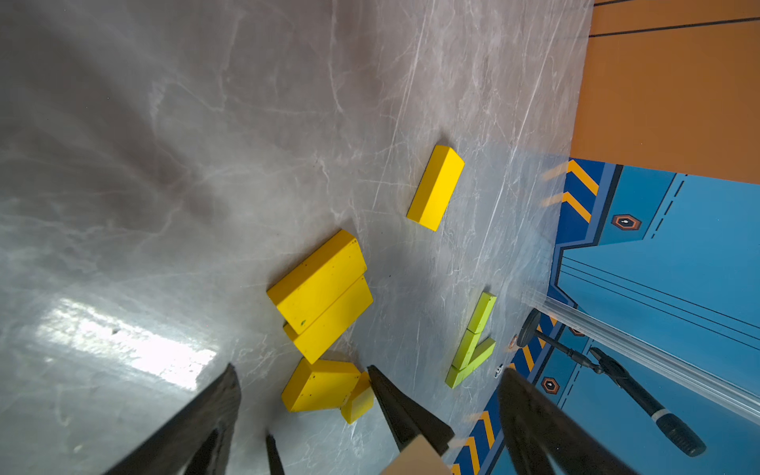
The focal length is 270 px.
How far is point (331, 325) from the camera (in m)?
0.177
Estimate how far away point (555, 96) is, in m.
0.350
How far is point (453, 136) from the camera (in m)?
0.227
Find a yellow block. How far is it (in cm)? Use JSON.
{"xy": [444, 169], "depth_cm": 20.8}
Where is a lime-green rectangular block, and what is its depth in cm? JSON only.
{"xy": [484, 307], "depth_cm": 40.7}
